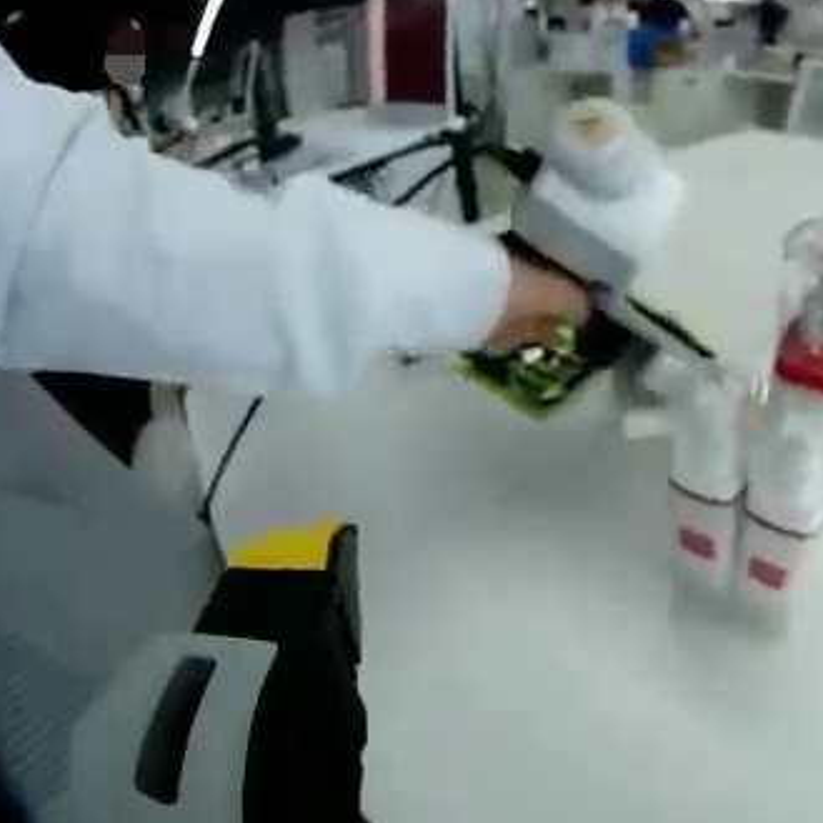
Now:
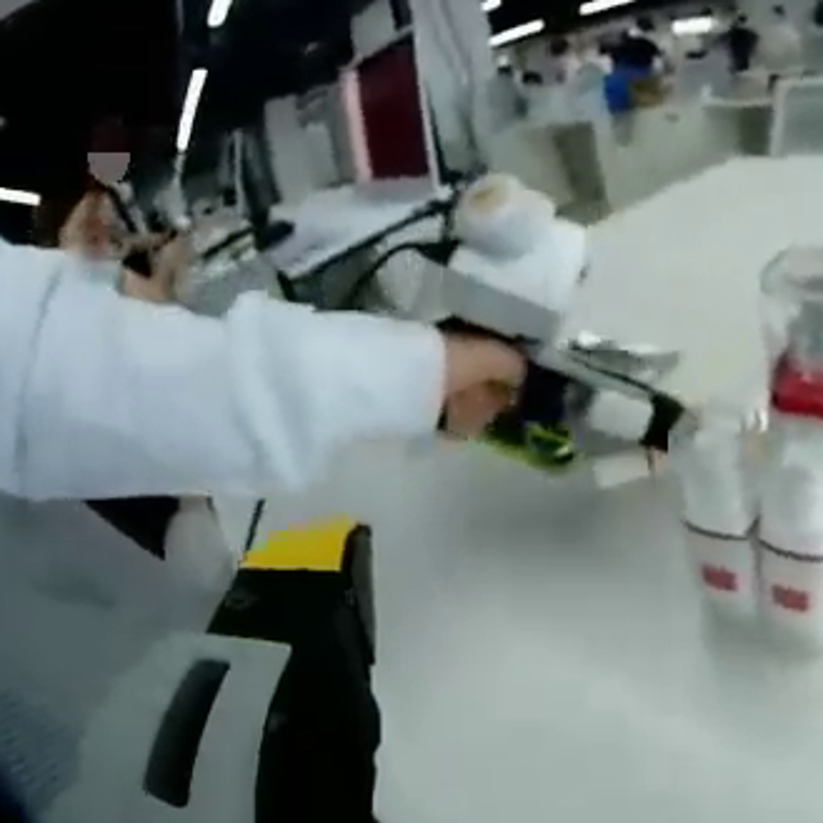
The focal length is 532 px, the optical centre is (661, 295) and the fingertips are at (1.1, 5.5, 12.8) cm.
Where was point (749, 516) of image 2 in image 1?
[737, 483]
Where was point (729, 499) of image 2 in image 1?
[720, 462]
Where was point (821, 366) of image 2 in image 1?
out of view
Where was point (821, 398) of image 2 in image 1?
out of view
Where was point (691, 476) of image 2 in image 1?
[686, 435]
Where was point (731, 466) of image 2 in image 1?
[728, 429]
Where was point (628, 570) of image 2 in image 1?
[609, 525]
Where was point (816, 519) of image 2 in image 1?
[807, 494]
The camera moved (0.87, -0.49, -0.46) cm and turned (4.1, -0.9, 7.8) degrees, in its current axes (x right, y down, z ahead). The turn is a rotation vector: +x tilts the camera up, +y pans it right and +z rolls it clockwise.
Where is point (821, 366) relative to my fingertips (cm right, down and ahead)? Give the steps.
Same point in image 1: out of view, so can't triangulate
Depth ≈ 17.1 cm
Right of the camera ≈ 5.4 cm
Down from the camera ≈ 2.4 cm
Offset = (right, down, depth) − fingertips = (5.4, 2.4, 17.1) − (1.1, 5.5, 12.8) = (4.3, -3.1, 4.3) cm
Between the fingers? no
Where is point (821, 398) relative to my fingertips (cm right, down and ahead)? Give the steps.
Same point in image 1: out of view, so can't triangulate
Depth ≈ 16.8 cm
Right of the camera ≈ 5.3 cm
Down from the camera ≈ 3.4 cm
Offset = (right, down, depth) − fingertips = (5.3, 3.4, 16.8) − (1.1, 5.5, 12.8) = (4.2, -2.1, 4.0) cm
Between the fingers? no
